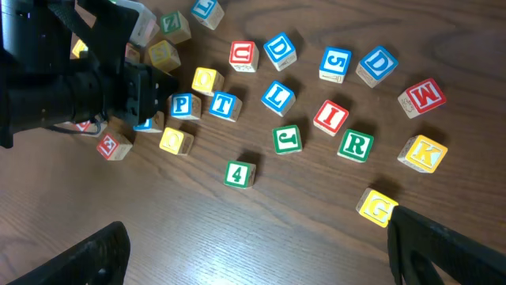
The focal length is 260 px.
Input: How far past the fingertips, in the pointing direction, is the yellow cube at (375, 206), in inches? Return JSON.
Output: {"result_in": 5.8}
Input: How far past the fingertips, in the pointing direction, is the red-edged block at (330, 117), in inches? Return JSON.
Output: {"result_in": 8.1}
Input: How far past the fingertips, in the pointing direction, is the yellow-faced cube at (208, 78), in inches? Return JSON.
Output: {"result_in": 10.6}
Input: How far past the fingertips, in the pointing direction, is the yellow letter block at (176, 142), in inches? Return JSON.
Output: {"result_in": 9.3}
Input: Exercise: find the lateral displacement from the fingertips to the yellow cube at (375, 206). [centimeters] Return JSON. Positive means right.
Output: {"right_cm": 13.1}
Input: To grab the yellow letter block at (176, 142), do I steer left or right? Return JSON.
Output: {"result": "left"}
